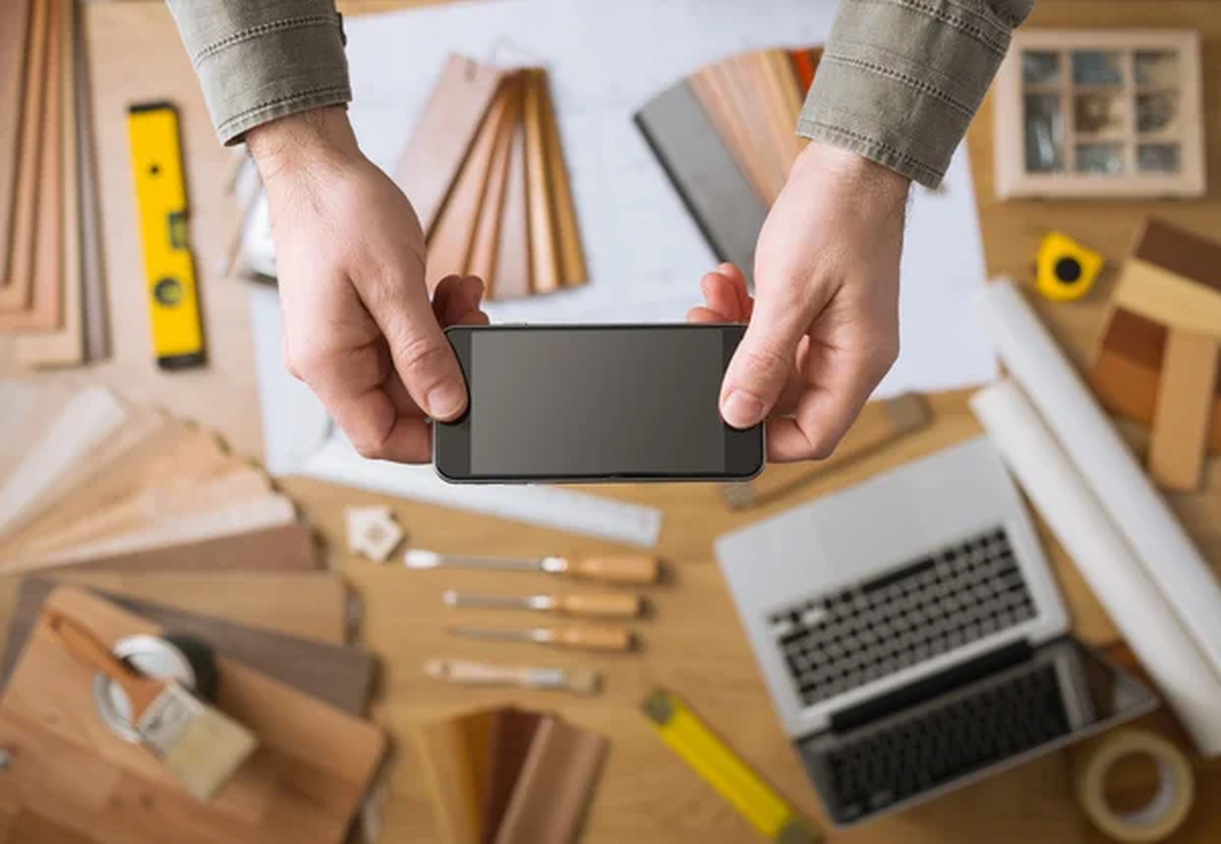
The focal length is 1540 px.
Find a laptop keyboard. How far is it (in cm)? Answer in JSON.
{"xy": [902, 617], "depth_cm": 167.9}
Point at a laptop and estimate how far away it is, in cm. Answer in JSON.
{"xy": [916, 633], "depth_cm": 167.3}
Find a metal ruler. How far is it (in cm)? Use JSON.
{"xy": [493, 497], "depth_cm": 172.5}
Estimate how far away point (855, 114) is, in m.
1.261
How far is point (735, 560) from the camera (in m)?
1.704
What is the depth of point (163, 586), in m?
1.718
